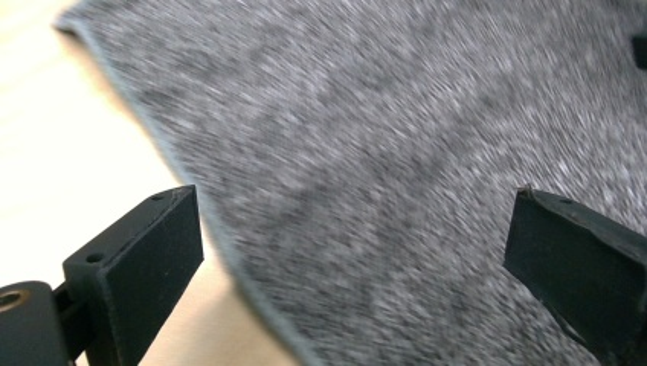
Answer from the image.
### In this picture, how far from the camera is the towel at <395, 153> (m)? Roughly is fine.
0.13 metres

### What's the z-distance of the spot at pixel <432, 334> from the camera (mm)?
95 millimetres

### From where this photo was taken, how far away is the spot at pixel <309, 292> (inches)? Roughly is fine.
4 inches

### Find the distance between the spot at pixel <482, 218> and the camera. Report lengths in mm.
110 millimetres

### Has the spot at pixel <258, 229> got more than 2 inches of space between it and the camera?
yes

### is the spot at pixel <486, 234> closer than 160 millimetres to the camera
yes

